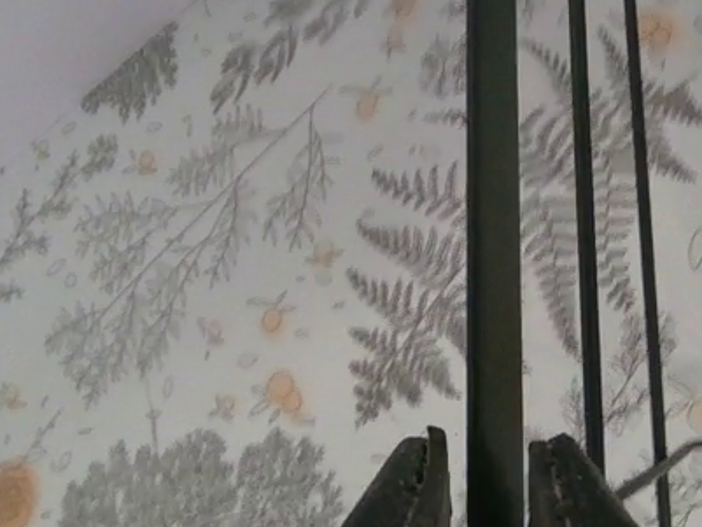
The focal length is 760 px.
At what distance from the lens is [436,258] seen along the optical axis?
264mm

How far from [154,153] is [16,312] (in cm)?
9.7

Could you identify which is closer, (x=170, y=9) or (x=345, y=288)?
(x=345, y=288)

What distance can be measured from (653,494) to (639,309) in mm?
55

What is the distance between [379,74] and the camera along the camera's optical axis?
284mm

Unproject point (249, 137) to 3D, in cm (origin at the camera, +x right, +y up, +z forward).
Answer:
(-3.9, 5.1, 31.1)

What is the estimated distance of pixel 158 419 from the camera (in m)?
0.316

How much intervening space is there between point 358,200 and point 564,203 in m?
0.078

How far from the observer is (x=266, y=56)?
12.30 inches

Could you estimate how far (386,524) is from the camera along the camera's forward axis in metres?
0.071

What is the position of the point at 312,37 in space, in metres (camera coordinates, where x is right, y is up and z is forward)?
(-0.015, 0.090, 0.302)

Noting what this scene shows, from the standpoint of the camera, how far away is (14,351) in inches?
14.20

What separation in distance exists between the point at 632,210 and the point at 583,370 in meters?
0.053

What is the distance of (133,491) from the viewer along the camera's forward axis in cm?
31.7

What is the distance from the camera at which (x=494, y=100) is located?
0.311ft

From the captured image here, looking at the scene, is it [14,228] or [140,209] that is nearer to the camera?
[140,209]

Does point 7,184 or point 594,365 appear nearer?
point 594,365

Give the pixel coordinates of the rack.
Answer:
(492, 135)
